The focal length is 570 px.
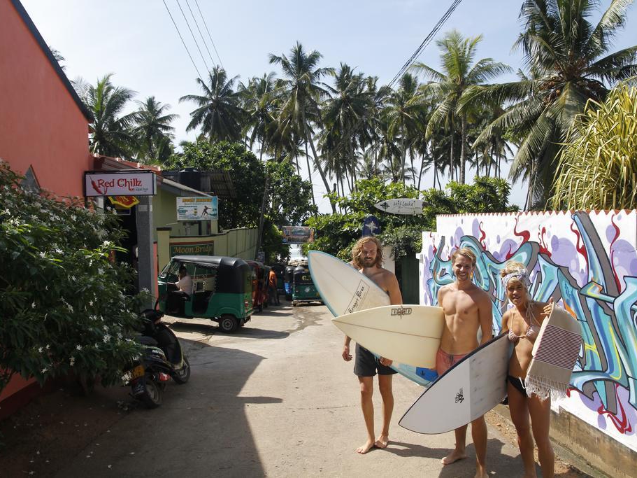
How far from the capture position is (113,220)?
6.38 m

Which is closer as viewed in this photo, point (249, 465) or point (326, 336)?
point (249, 465)

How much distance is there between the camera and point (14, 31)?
6815 mm

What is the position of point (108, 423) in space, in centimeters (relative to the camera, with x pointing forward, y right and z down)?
(601, -221, 193)

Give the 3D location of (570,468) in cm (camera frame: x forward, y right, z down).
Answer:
(480, 212, 192)

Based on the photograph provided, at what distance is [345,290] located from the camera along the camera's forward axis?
5.64 metres

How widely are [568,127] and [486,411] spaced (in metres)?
18.4

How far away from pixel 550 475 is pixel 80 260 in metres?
3.78

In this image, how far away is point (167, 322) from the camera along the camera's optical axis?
48.6 ft

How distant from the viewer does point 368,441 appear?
16.8 feet

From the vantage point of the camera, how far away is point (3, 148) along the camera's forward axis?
6.28m

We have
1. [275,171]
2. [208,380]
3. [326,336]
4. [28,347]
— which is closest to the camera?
[28,347]

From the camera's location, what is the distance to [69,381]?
6924 millimetres

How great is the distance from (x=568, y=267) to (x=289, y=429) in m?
3.17

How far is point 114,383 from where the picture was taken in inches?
191

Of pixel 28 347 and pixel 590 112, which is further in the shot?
pixel 590 112

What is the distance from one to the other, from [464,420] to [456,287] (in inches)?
41.6

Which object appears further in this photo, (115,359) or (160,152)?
(160,152)

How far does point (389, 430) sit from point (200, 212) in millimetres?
18307

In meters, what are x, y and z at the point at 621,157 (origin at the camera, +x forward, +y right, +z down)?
(9.64, 5.11, -1.38)

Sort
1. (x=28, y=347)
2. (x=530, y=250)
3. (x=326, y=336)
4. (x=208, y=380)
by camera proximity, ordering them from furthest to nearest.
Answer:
(x=326, y=336), (x=208, y=380), (x=530, y=250), (x=28, y=347)

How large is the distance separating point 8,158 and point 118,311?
2354 millimetres

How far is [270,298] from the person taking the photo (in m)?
23.1
